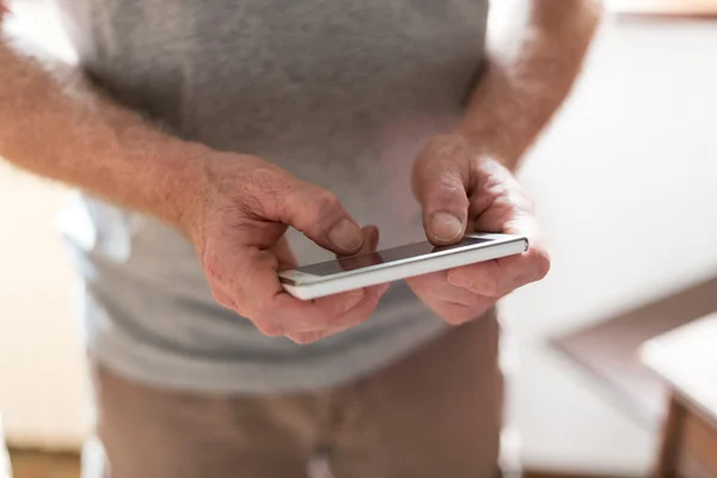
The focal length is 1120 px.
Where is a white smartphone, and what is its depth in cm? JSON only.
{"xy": [396, 264], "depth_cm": 61.4}
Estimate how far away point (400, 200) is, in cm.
82.3
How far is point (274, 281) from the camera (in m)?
0.633
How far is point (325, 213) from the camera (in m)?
0.655
